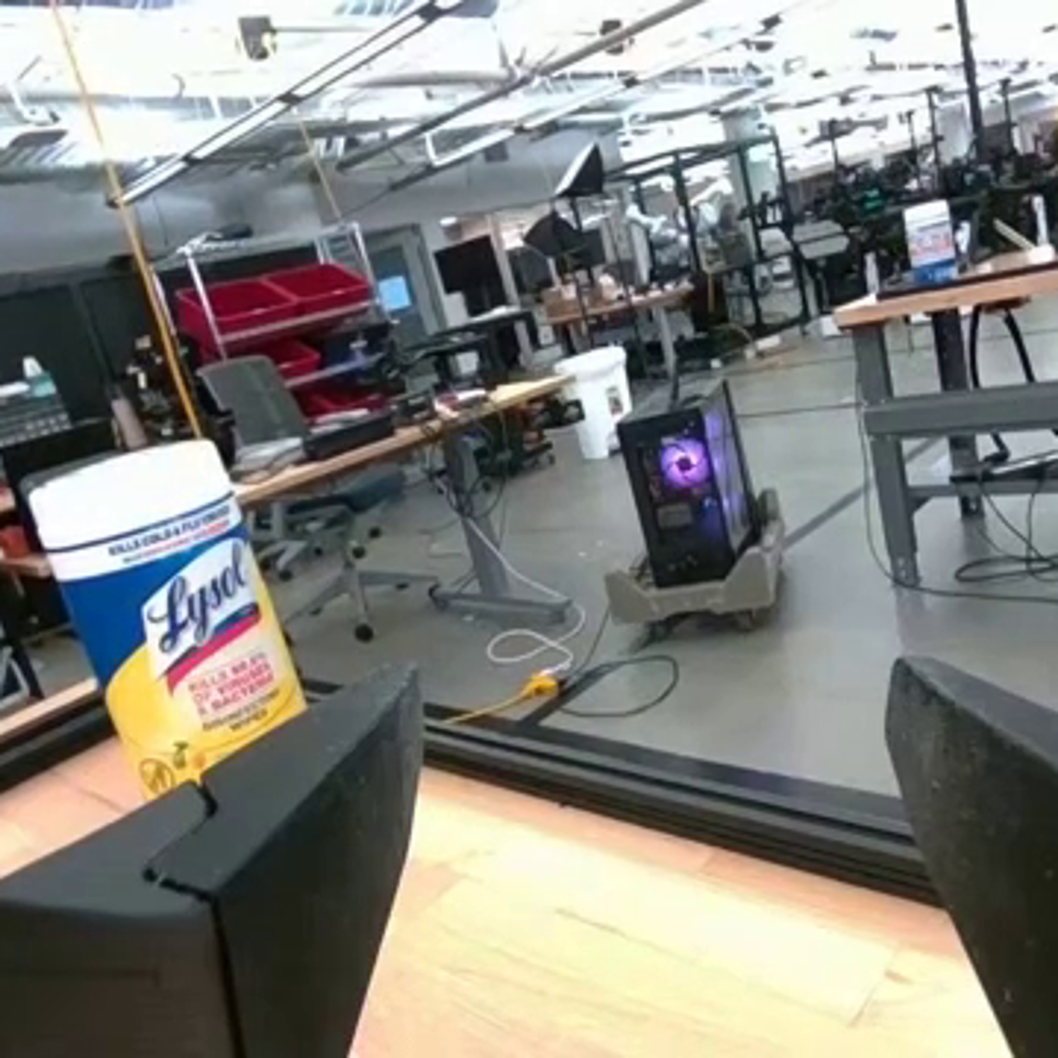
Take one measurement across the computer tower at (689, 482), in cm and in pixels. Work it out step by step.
Physical size ≈ 48.7 cm
Endpoints: (672, 406), (712, 581)
Apparent size = √((712 - 672)² + (581 - 406)²) = 180 px
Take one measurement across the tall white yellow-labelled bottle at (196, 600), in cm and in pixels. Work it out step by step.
Physical size ≈ 9.9 cm
Endpoints: (83, 644), (259, 577)
Apparent size = √((259 - 83)² + (644 - 577)²) = 188 px
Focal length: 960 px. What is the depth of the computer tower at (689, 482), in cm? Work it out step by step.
Distance = focal length · physical size / apparent size = 960 · 48.7 / 180 = 259.7 cm
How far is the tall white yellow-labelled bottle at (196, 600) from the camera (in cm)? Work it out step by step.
Distance = focal length · physical size / apparent size = 960 · 9.9 / 188 = 50.6 cm
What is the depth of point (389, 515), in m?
4.508
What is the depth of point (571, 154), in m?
4.988
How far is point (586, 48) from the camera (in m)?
4.696
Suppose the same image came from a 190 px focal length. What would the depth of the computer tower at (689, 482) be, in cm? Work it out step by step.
Distance = focal length · physical size / apparent size = 190 · 48.7 / 180 = 51.4 cm
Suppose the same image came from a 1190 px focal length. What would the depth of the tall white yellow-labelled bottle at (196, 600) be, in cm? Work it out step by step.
Distance = focal length · physical size / apparent size = 1190 · 9.9 / 188 = 62.7 cm
